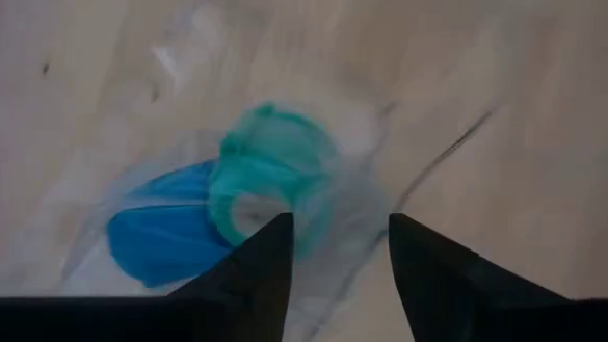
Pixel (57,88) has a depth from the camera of 8.0 in.
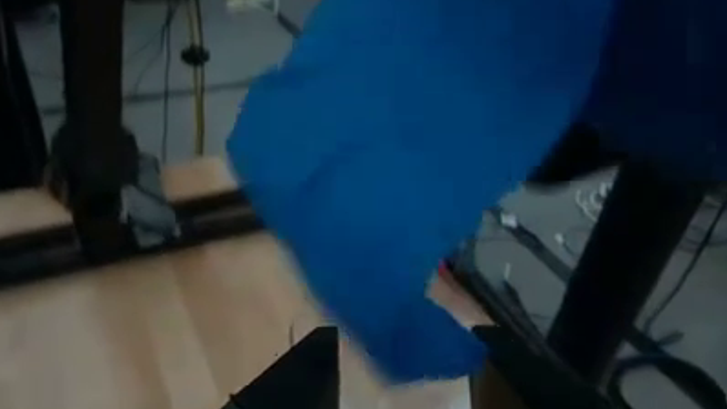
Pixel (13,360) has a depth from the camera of 21.4 in.
